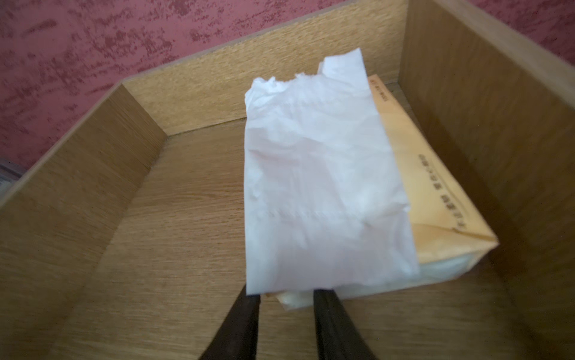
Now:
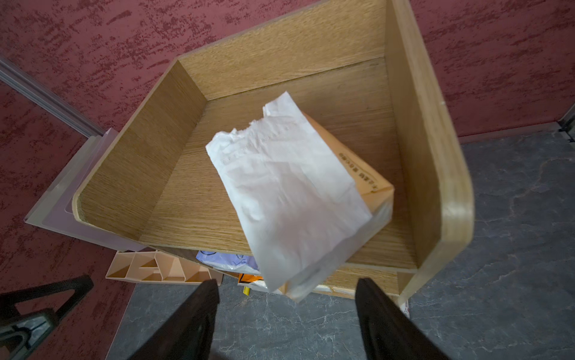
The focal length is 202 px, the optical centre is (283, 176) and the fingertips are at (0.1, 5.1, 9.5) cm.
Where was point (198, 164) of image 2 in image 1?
[148, 235]
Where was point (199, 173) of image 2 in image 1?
[149, 251]
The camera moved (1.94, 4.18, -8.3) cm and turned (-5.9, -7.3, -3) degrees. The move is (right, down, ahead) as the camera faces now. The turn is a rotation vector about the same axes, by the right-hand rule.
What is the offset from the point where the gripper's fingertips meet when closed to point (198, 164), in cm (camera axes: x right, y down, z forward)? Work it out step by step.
Match in image 1: (148, 235)
Lens distortion: small, but non-square pixels can throw off triangulation
Depth by eye ≈ 29.6 cm
Right of the camera = (x − centre x) × depth ÷ focal length = (198 − 283) × 29.6 ÷ 202 = -12.5 cm
Down from the camera = (y − centre y) × depth ÷ focal length = (164 − 176) × 29.6 ÷ 202 = -1.8 cm
From the fingertips = (right, down, depth) − fingertips = (-12.5, -1.8, 29.6) − (0.1, 5.1, 9.5) = (-12.6, -6.9, 20.1) cm
Would the fingertips close on that exact spot? no
